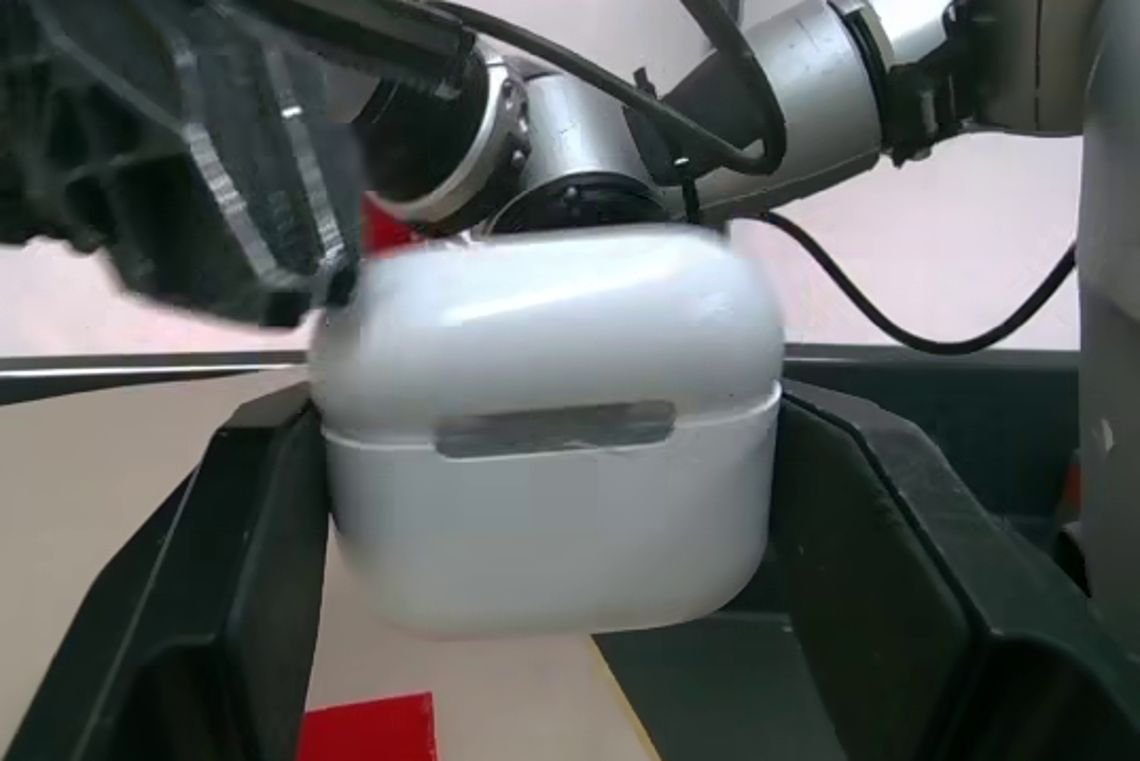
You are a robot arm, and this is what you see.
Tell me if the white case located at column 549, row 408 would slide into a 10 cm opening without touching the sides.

Yep

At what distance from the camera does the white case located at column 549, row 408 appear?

8.3 cm

